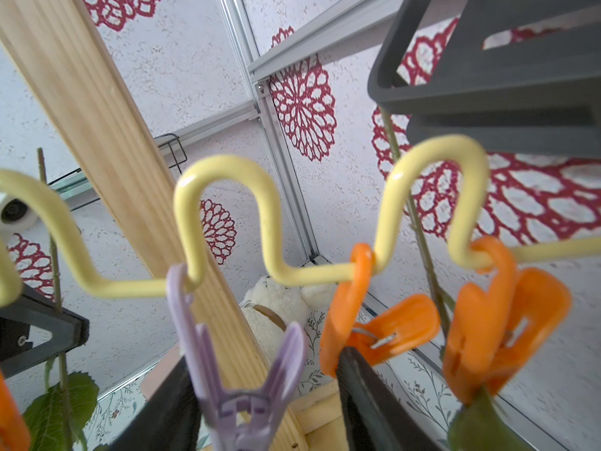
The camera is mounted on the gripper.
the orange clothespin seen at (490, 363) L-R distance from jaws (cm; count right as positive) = +7.6
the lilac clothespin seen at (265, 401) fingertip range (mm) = 15
